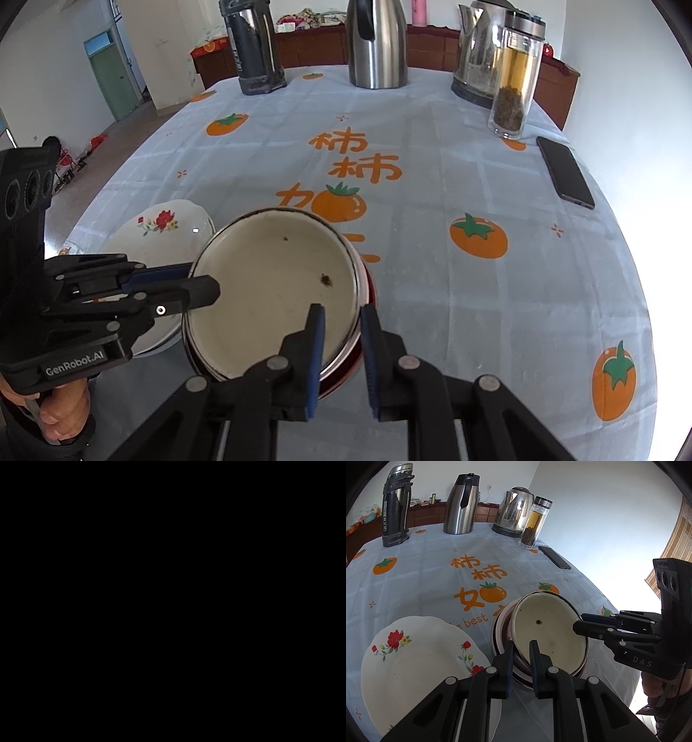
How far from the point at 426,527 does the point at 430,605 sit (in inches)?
20.16

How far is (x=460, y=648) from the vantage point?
0.440 feet

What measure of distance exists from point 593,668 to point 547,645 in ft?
0.45

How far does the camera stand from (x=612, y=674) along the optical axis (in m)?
0.21

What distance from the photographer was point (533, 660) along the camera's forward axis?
3.60 inches

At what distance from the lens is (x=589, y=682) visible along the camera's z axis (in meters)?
0.06

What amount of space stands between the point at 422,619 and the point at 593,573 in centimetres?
167.6

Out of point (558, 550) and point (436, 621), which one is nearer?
point (436, 621)

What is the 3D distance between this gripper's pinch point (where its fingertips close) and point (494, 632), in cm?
2.9

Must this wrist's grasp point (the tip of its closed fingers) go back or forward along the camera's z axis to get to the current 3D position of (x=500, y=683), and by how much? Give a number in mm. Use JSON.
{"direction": "back", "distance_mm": 59}

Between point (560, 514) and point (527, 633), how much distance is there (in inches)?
81.09

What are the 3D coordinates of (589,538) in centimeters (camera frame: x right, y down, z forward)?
(84.2, -87.7, 130.5)

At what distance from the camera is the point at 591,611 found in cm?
33.5

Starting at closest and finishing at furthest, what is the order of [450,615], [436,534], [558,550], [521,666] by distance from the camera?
[521,666]
[450,615]
[436,534]
[558,550]

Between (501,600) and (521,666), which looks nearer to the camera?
(521,666)

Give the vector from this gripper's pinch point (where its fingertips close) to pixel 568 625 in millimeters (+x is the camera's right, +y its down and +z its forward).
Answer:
(64, -14, 39)

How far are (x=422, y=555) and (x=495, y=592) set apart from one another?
0.25m

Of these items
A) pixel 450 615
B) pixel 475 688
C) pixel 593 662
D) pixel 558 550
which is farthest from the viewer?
pixel 558 550

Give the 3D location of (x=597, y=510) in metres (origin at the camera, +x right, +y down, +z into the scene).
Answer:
(0.928, -1.207, 1.067)

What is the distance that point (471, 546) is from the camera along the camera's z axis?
14.45 inches

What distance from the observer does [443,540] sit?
1.161 feet

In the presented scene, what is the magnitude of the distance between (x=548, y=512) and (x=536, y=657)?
496mm

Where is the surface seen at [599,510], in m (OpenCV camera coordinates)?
(0.950, -1.189, 1.044)

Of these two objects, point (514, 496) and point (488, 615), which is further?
point (514, 496)

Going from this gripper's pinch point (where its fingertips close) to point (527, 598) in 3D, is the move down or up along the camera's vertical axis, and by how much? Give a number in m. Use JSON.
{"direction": "up", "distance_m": 0.049}

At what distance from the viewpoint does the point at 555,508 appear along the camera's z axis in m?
1.55

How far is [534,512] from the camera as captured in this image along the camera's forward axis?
1.247 ft
